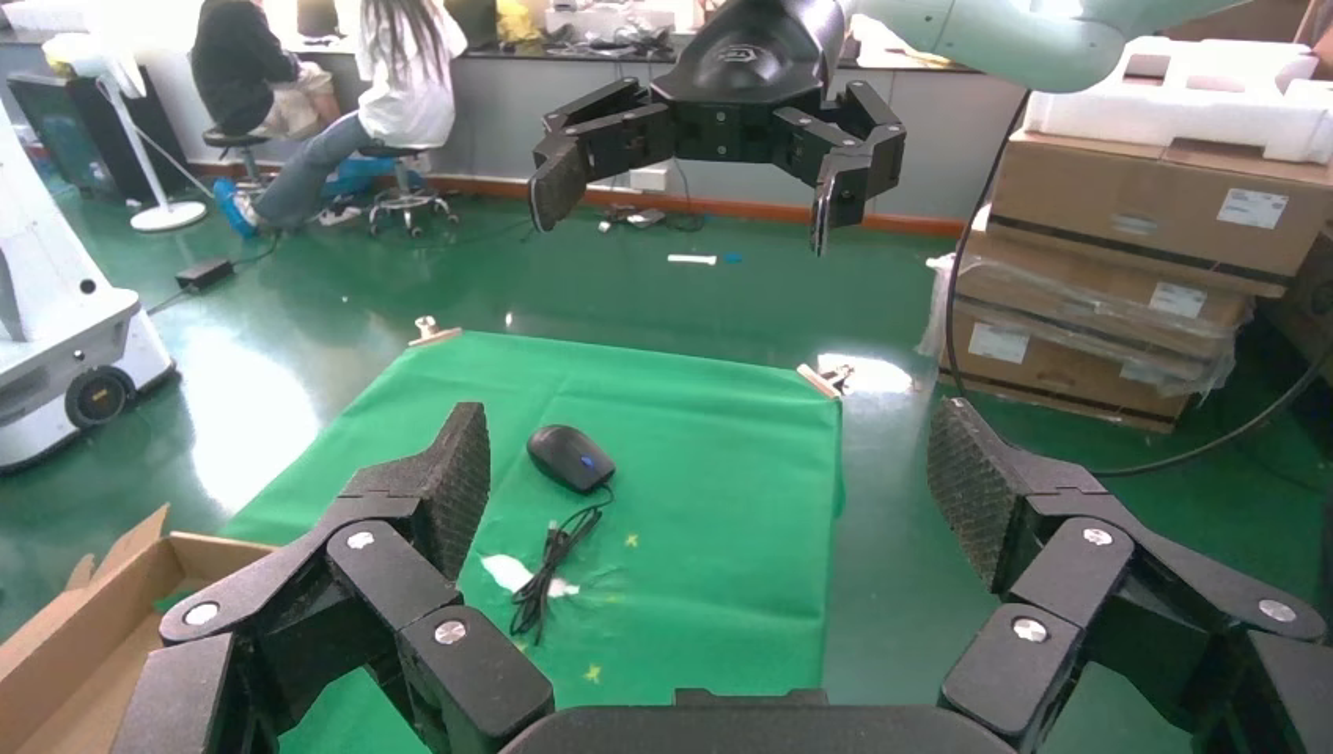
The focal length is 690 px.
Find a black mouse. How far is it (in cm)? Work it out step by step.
Pixel: (569, 456)
Edges: (539, 428), (599, 488)
Span in the image = √((599 - 539)² + (488 - 428)²) = 85 px
True span ≈ 9.3 cm
Depth = focal length · true span / span in the image = 690 · 9.3 / 85 = 75.5 cm
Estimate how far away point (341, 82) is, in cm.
309.5
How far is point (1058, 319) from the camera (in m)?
1.76
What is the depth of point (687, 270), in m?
2.71
